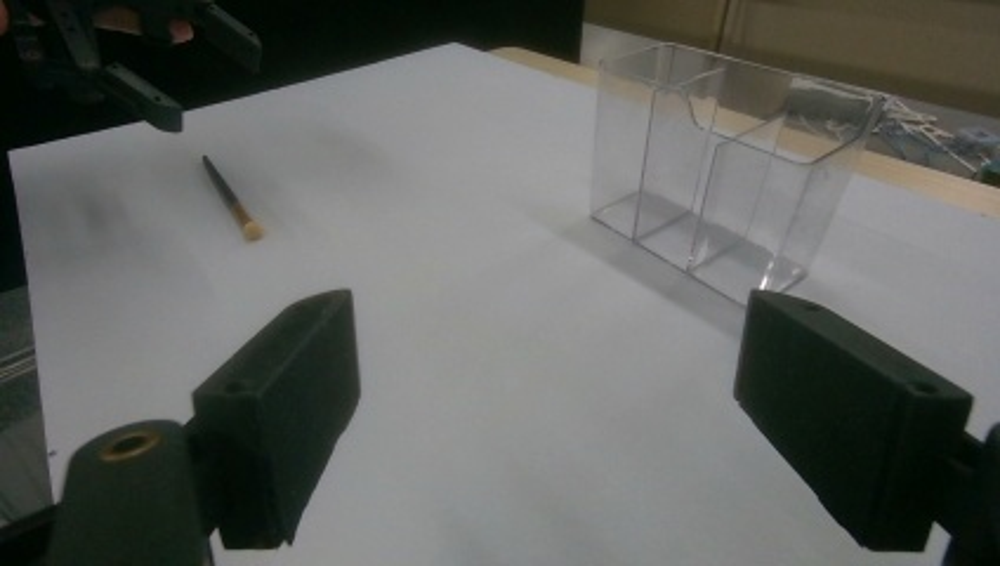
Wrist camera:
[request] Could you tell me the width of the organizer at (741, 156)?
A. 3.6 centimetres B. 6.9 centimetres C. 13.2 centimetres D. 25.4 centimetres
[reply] C
